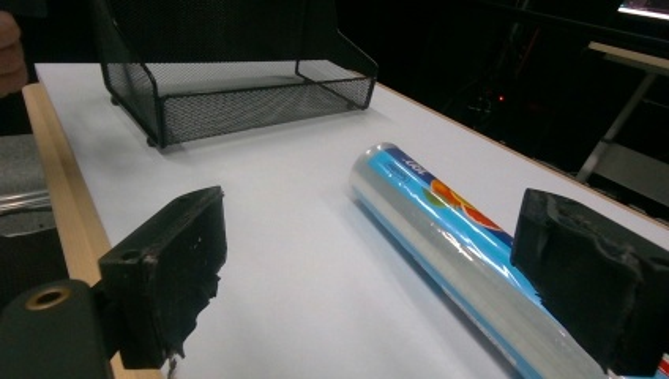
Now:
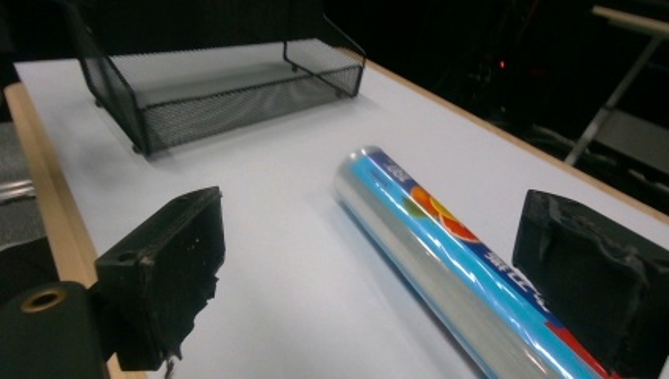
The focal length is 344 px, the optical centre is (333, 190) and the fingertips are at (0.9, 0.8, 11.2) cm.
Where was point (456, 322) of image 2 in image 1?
[482, 311]
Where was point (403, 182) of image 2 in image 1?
[422, 174]
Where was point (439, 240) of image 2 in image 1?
[461, 230]
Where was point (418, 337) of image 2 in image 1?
[441, 330]
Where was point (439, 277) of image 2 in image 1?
[463, 266]
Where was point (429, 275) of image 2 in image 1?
[453, 265]
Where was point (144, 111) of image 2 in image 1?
[163, 100]
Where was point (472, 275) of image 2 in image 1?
[497, 263]
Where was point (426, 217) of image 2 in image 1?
[447, 208]
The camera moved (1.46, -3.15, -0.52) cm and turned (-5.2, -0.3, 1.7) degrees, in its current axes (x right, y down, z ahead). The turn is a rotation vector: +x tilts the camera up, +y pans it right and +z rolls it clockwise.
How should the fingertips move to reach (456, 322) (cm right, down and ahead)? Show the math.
Match in image 1: (482, 311)
Lens distortion: small
Corrected for the turn = (482, 311) rotated by (5.2, 0.3, -1.7) degrees = (483, 273)
Shift in y = 273 − 322 = -49 px
Pixels from centre = 273 − 190 = 83 px
Depth = (focal length × move down − pixels from centre × move ahead) / shift = (344 × (-3.15) − 83 × (-0.52)) / (-49) = (-1083.6 − (-43.16)) / (-49) = -1040.44 / (-49) = 21.2 cm
Right of the camera = (x − centre x) × depth / focal length = (456 − 333) × 21.2 / 344 = 7.6 cm
Down from the camera = (y − centre y) × depth / focal length = (322 − 190) × 21.2 / 344 = 8.1 cm
Offset = (right, down, depth) − fingertips = (7.6, 8.1, 21.2) − (0.9, 0.8, 11.2) = (6.7, 7.3, 10.0) cm
Between the fingers? no
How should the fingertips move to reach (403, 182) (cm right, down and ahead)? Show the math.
Match in image 1: (422, 174)
Lens distortion: small
Corrected for the turn = (422, 174) rotated by (5.2, 0.3, -1.7) degrees = (424, 140)
Shift in y = 140 − 182 = -42 px
Pixels from centre = 140 − 190 = -50 px
Depth = (focal length × move down − pixels from centre × move ahead) / shift = (344 × (-3.15) − (-50) × (-0.52)) / (-42) = (-1083.6 − 26) / (-42) = -1109.6 / (-42) = 26.4 cm
Right of the camera = (x − centre x) × depth / focal length = (403 − 333) × 26.4 / 344 = 5.4 cm
Down from the camera = (y − centre y) × depth / focal length = (182 − 190) × 26.4 / 344 = -0.6 cm
Offset = (right, down, depth) − fingertips = (5.4, -0.6, 26.4) − (0.9, 0.8, 11.2) = (4.5, -1.4, 15.2) cm
Between the fingers? no
